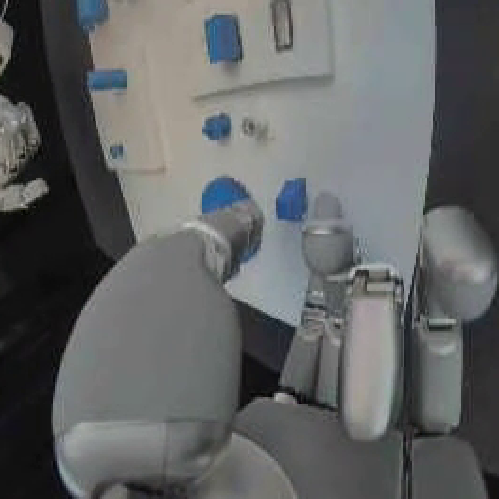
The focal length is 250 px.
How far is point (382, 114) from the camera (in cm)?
11.3
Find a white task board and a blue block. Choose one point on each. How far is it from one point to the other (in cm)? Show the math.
White task board: pixel (343, 93), depth ≈ 12.1 cm
Blue block: pixel (223, 31), depth ≈ 12.6 cm
Gap in the image plane ≈ 7.4 cm
Depth gap = 12.6 − 12.1 = 0.5 cm
Distance = √(gap in the image plane² + depth gap²) = √(7.4² + 0.5²) = 7.4 cm
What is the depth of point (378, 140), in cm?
12.0
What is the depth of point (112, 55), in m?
0.23
